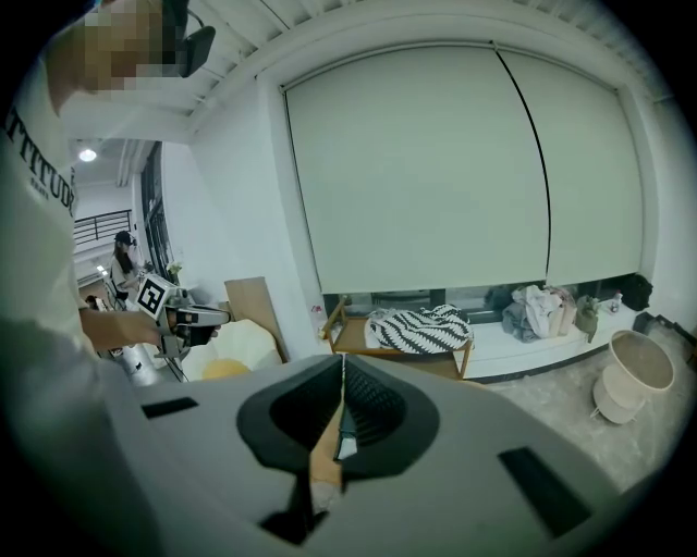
Point <420, 276> is at a depth of 102.6 cm.
Point <400, 171> is at a depth of 87.2 cm.
Point <240, 223> is at a depth of 117.1 cm.
Point <288, 286> is at a depth of 117.0 cm.
Point <268, 283> is at a depth of 123.8 cm.
